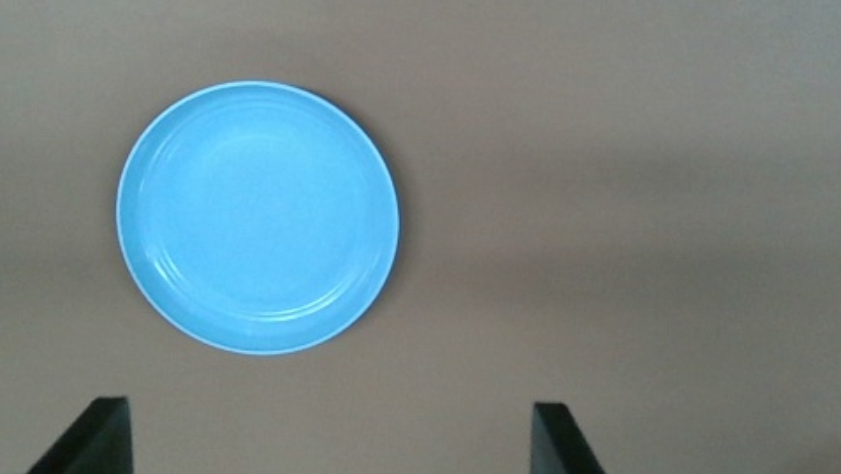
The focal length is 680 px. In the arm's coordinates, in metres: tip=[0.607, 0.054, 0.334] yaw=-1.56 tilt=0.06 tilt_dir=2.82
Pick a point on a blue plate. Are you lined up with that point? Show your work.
Blue plate: pixel (257, 217)
Spot straight below the gripper: (371, 176)
Offset right in the image ≈ -0.084 m
Offset up in the image ≈ -0.031 m
Image right, in the arm's axes = (cos(yaw), sin(yaw)) = (cos(-1.56), sin(-1.56)) = (0.011, -1.000)
Image up, in the arm's axes = (-sin(yaw), cos(yaw)) = (1.000, 0.011)
Move = offset right * image right + offset up * image up = -0.084 * (0.011, -1.000) + (-0.031) * (1.000, 0.011) = (-0.032, 0.084) m
Goal = tip + move = (0.607, 0.054) + (-0.032, 0.084) = (0.575, 0.138) m
Length of the move = sqrt((-0.032)^2 + 0.084^2) = 0.090 m
Lined up (within 0.02 m)? 0.090 >= 0.02, so no
